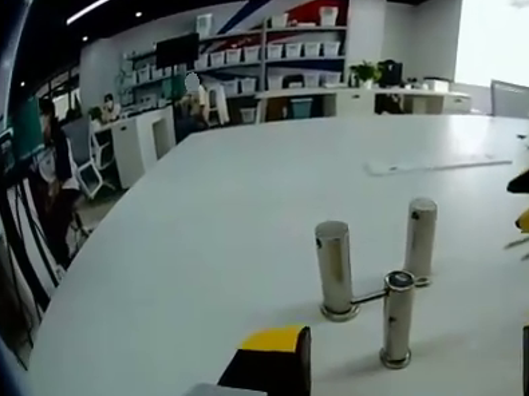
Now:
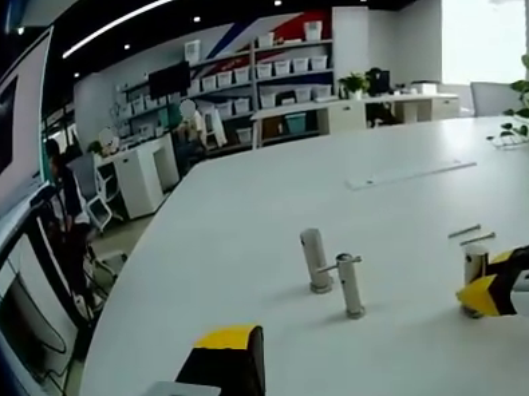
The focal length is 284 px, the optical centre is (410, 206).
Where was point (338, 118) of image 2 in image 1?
[345, 106]
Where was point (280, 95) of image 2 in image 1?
[288, 78]
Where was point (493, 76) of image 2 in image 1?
[510, 79]
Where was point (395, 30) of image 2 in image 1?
[412, 23]
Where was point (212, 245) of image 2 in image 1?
[190, 229]
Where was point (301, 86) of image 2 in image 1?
[310, 71]
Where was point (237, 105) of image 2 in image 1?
[243, 83]
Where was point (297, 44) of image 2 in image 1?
[311, 28]
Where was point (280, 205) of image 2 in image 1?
[282, 185]
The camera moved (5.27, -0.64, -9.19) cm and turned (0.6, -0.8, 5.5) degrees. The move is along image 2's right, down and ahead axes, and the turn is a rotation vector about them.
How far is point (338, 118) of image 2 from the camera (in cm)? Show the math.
In image 1: (345, 106)
Lens distortion: too large to triangulate
Depth by eye ≈ 276.2 cm
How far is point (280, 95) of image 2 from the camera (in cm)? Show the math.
In image 1: (288, 78)
Lens distortion: too large to triangulate
Depth by eye ≈ 442.9 cm
